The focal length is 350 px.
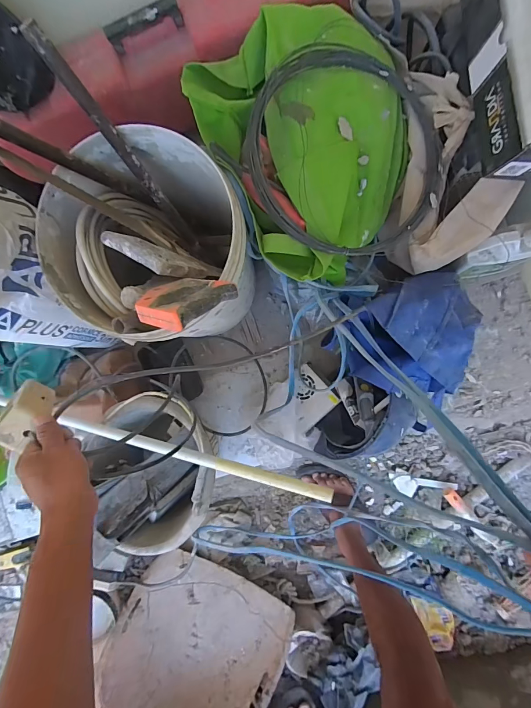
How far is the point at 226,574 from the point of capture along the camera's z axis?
0.92 m

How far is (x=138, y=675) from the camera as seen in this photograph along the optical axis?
2.965ft

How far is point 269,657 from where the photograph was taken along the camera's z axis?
902 millimetres

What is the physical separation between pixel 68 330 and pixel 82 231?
0.693 ft

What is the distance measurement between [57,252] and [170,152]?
0.810 feet

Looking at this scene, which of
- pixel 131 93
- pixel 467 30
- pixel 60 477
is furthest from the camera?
pixel 131 93

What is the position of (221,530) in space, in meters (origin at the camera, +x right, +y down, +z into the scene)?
(-0.119, 0.478, 0.947)

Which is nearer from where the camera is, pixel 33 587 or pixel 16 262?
pixel 33 587

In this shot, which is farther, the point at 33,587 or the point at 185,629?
the point at 185,629

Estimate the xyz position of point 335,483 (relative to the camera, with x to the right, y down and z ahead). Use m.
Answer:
(0.179, 0.332, 0.893)

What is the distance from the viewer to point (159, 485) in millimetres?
716

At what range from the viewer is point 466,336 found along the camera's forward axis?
0.64 m

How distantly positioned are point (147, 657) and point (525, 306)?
1.30 m

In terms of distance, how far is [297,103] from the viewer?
52.7cm

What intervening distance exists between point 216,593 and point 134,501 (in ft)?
1.45

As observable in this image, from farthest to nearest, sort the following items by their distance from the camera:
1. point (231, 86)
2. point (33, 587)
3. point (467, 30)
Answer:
1. point (231, 86)
2. point (467, 30)
3. point (33, 587)

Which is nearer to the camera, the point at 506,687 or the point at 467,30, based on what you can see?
the point at 467,30

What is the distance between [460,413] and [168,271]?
0.75m

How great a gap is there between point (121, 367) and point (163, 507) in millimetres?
316

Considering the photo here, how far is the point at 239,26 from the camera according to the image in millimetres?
647

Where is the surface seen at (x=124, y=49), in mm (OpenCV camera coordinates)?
(-268, -581, 666)

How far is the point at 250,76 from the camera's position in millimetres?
614

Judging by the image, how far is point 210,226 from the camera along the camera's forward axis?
2.647 ft
